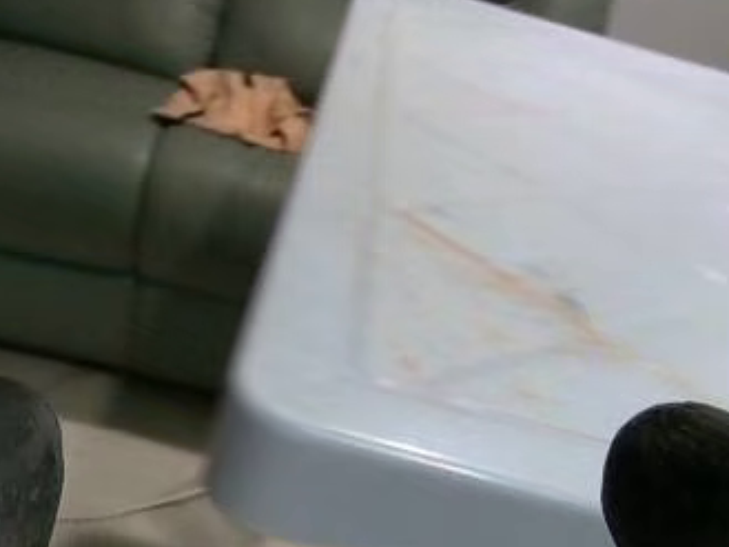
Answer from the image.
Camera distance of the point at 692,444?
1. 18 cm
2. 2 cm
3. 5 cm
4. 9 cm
4. 9 cm
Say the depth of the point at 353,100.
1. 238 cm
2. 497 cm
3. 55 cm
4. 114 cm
3. 55 cm
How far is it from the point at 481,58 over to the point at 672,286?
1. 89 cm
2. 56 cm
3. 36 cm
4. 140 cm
3. 36 cm
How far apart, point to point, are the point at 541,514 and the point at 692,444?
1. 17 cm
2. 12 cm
1. 17 cm
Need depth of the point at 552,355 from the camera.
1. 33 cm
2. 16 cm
1. 33 cm
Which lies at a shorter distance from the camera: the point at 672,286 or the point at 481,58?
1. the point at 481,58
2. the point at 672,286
2. the point at 672,286
